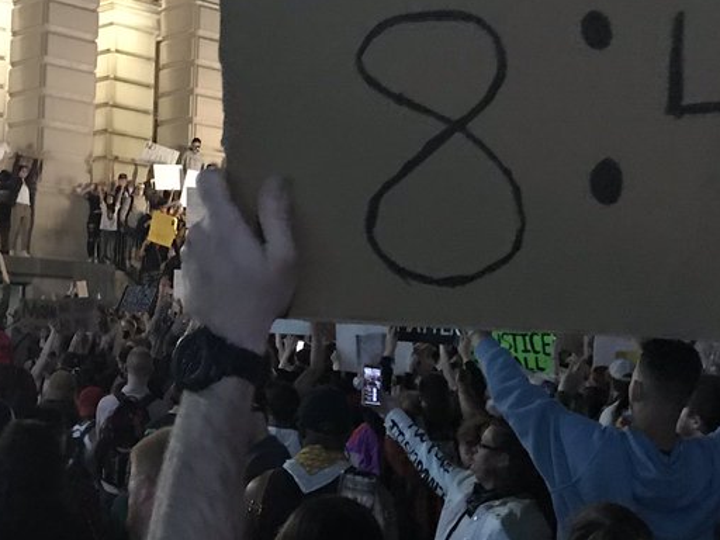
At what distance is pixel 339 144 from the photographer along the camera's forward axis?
5.54 feet

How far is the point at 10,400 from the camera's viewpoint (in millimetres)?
7304

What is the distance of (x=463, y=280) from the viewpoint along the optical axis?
1.69 m

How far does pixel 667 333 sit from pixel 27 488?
3433mm

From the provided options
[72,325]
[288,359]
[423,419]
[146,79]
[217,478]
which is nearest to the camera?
[217,478]

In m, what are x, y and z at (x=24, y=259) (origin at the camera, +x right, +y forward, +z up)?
(-5.98, 22.66, 0.19)

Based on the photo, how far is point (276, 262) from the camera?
1.60 meters

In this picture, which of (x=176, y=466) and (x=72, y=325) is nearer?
(x=176, y=466)

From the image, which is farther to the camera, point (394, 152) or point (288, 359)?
point (288, 359)

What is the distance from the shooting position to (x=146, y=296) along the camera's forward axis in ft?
49.4

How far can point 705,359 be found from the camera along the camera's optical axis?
12633mm

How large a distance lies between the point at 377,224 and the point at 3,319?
616 inches

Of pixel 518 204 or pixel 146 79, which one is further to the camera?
pixel 146 79

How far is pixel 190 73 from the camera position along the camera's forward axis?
92.1ft

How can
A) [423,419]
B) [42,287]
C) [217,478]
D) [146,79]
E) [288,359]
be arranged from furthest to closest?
[146,79]
[42,287]
[288,359]
[423,419]
[217,478]

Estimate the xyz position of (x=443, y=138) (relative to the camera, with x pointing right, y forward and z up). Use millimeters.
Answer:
(108, 1700, 172)

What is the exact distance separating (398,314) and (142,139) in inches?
1113

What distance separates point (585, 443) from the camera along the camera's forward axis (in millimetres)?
3977

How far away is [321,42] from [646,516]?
280 cm

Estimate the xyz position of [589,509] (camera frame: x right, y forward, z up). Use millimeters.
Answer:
(591, 3350, -619)

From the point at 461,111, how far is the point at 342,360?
8.26m

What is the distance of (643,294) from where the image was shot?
1.66 metres

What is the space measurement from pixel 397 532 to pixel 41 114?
20.3m
